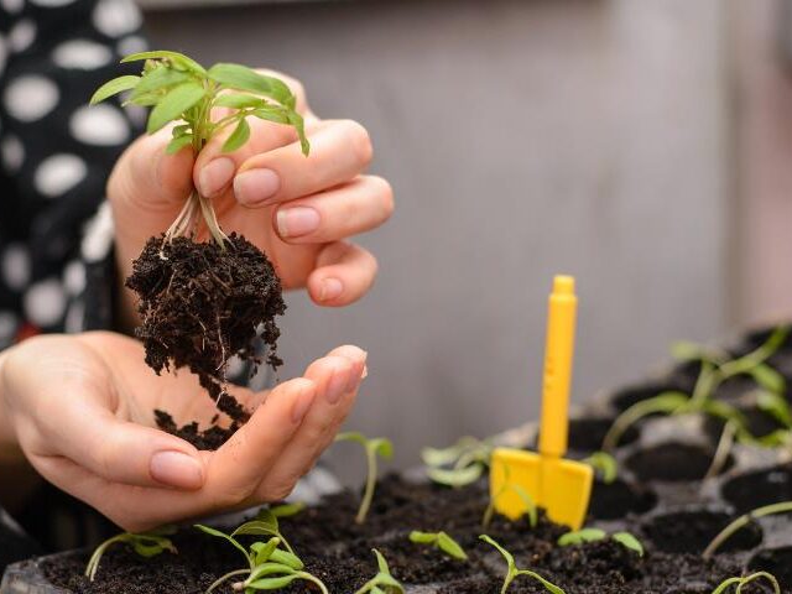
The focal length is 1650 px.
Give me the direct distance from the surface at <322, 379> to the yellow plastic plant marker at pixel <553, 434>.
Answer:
It comes to 13.4 centimetres.
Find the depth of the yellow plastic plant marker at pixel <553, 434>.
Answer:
57.4 centimetres from the camera.
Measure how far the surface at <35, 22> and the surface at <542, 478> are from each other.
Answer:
Approximately 32.2 centimetres.
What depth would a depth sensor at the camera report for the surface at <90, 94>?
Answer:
The surface at <90, 94> sits about 71.5 centimetres away.
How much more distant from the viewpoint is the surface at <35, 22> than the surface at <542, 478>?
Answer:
It's 16.6 centimetres farther away.
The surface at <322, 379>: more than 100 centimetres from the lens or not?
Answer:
No.
